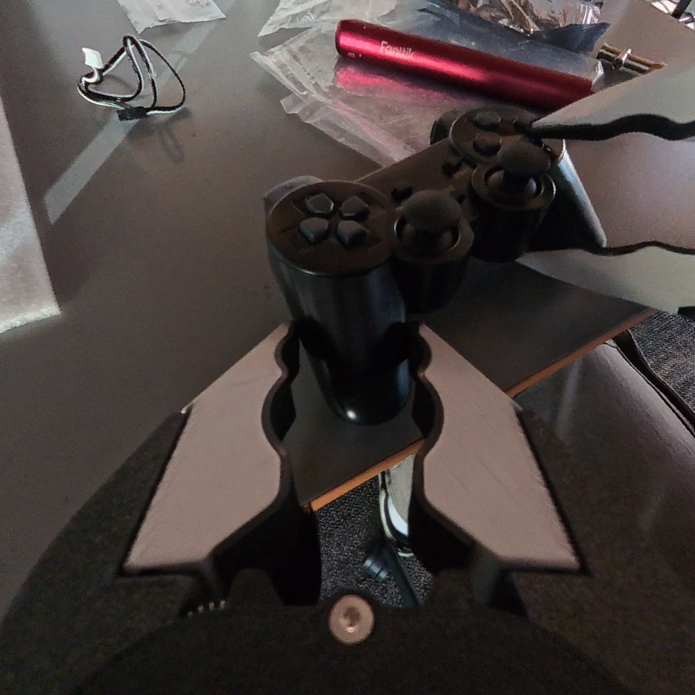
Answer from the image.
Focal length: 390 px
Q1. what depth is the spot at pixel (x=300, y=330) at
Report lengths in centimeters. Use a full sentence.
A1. In this image, the depth of the spot at pixel (x=300, y=330) is roughly 14.3 cm.

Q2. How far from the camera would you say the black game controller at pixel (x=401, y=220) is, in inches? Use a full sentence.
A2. The black game controller at pixel (x=401, y=220) is at a depth of 5.3 in.

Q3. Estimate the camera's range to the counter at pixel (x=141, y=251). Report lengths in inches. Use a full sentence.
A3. In camera coordinates, the counter at pixel (x=141, y=251) has a depth of 7.3 in.

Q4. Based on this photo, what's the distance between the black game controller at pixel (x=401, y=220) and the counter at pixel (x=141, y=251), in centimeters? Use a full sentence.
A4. The actual distance between the black game controller at pixel (x=401, y=220) and the counter at pixel (x=141, y=251) is close to 12.4 cm.

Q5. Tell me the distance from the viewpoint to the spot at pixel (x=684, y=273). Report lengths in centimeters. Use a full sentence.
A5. Relative to the camera, the spot at pixel (x=684, y=273) sits at a depth of 13.5 cm.

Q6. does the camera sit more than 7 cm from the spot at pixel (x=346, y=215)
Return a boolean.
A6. true

